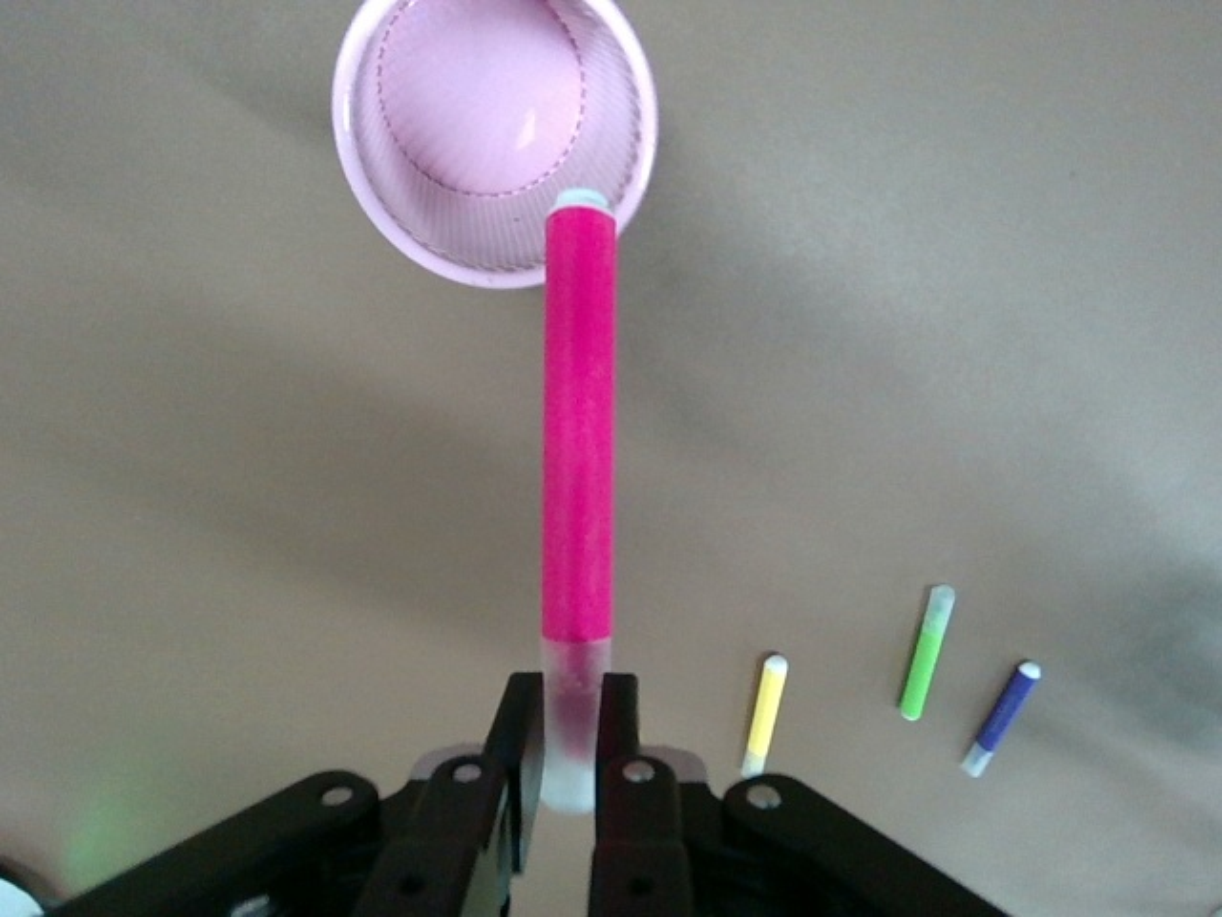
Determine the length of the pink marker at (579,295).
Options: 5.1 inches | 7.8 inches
5.1 inches

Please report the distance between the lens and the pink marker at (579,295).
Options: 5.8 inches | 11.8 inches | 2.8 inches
5.8 inches

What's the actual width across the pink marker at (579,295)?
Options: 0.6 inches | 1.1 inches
0.6 inches

